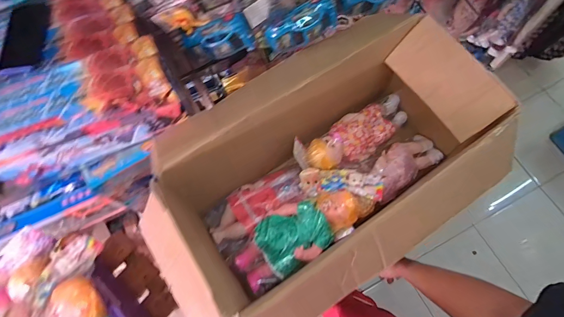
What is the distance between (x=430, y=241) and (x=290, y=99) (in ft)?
3.421

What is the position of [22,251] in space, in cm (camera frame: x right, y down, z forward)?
(-53.3, 19.2, 68.1)

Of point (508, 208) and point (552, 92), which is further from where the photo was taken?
point (552, 92)

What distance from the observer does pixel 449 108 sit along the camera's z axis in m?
0.713

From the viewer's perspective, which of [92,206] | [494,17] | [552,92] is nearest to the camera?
[92,206]

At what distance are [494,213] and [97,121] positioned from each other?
1565 mm

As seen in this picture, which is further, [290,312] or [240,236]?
[240,236]

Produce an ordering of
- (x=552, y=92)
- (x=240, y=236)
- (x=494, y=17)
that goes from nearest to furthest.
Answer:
(x=240, y=236), (x=494, y=17), (x=552, y=92)

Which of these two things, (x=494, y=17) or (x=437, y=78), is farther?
(x=494, y=17)

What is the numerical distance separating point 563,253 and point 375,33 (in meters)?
1.329

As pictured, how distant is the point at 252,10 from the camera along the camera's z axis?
65.0cm

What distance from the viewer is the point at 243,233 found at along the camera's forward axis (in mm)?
812

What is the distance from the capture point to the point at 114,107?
2.102ft

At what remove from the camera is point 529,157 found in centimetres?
170.8

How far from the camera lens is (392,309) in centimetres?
137.0

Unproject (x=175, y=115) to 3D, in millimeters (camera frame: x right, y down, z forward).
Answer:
(-240, -97, 745)

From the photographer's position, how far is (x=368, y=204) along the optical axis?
0.780m

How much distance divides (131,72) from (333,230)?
0.549 m

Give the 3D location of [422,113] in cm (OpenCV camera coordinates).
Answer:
(37.9, -12.3, 89.6)

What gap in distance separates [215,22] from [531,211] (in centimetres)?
152.2

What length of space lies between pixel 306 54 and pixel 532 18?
48.08 inches

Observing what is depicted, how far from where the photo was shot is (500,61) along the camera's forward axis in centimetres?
160.6

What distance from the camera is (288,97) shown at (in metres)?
0.858
